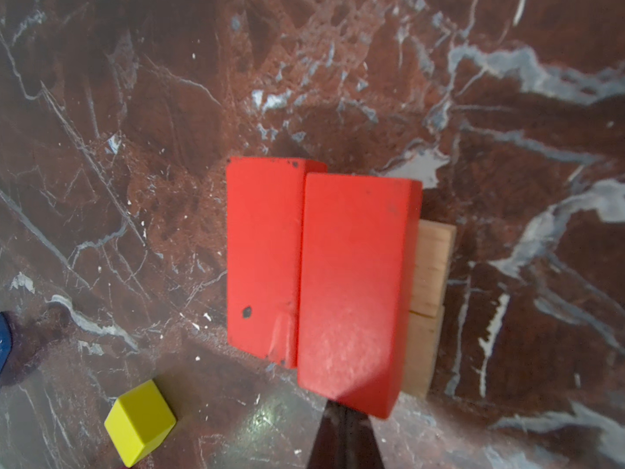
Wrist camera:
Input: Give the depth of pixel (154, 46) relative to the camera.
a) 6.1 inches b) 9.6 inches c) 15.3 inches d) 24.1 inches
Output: a
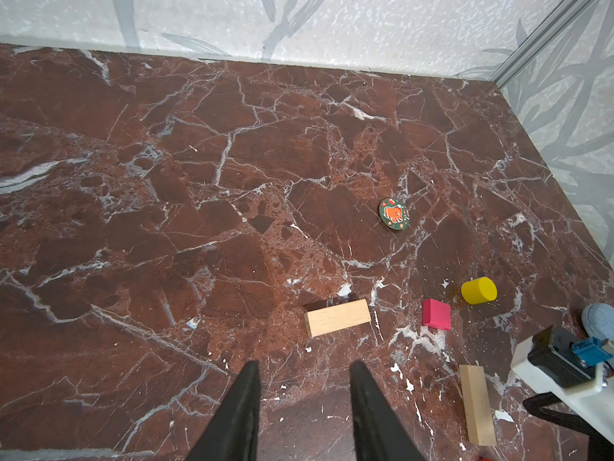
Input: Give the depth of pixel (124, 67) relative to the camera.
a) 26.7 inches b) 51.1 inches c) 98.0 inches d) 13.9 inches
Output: d
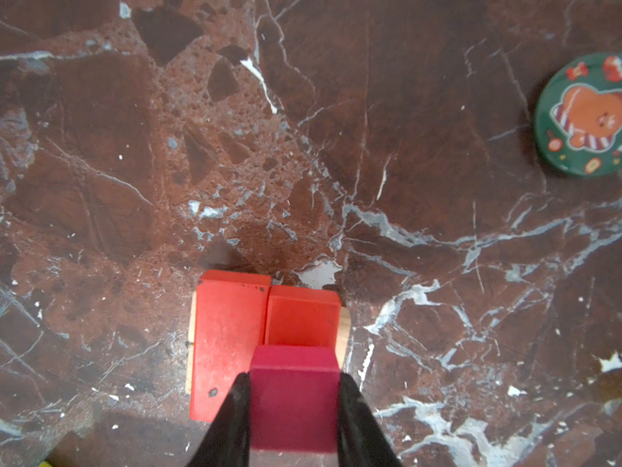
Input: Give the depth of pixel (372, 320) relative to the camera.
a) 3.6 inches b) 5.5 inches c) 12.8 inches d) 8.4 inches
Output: b
